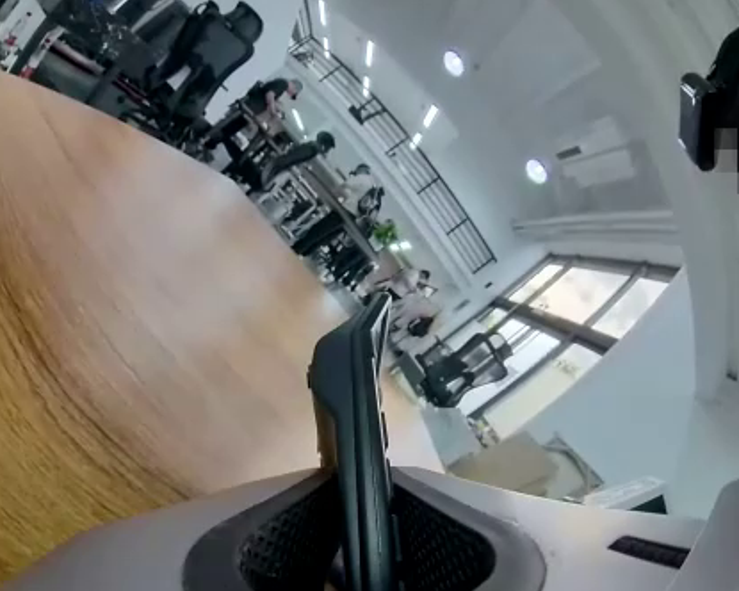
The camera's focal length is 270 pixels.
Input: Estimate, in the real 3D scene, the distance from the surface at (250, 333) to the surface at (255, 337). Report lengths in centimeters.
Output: ~0.9 centimeters.
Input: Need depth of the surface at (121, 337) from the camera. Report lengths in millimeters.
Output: ~128 millimeters.
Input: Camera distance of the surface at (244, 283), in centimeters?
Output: ~36.0 centimeters.
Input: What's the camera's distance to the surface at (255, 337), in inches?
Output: ~11.2 inches.
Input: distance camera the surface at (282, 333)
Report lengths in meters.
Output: ~0.353 meters.
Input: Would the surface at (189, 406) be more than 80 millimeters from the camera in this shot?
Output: Yes.
